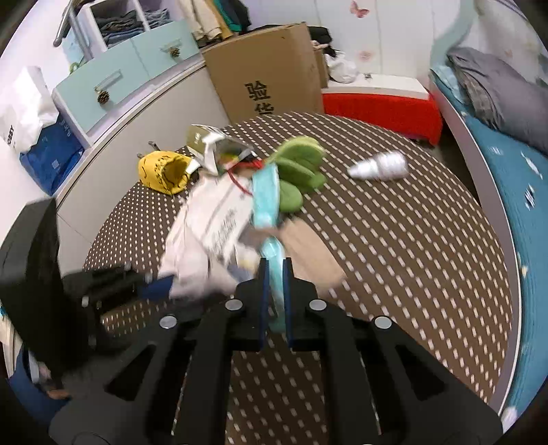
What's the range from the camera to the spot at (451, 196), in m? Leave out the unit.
0.159

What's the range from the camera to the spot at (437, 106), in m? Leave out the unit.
0.897

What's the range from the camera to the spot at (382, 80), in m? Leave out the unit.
1.046

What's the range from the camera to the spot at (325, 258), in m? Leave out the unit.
0.151

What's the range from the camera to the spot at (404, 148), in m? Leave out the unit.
0.213

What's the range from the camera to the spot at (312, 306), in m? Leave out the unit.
0.076

